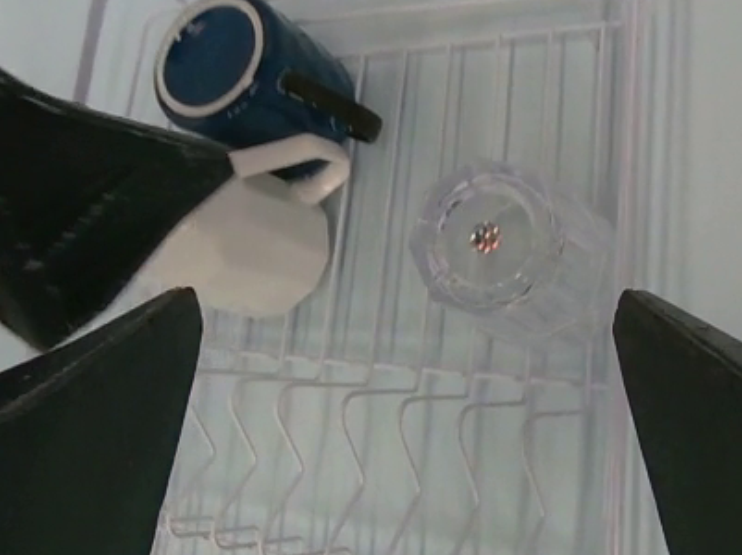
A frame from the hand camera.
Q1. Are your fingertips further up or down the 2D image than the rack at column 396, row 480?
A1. The fingertips are further up in the 2D image.

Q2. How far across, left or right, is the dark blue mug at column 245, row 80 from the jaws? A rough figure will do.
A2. Just about 8 cm to the left.

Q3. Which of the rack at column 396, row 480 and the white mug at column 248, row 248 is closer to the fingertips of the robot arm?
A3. The white mug is the nearer one.

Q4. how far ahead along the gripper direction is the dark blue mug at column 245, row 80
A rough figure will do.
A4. About 21 cm along the axis.

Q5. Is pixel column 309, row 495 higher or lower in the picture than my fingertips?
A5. In the picture, pixel column 309, row 495 appears lower than the fingertips.

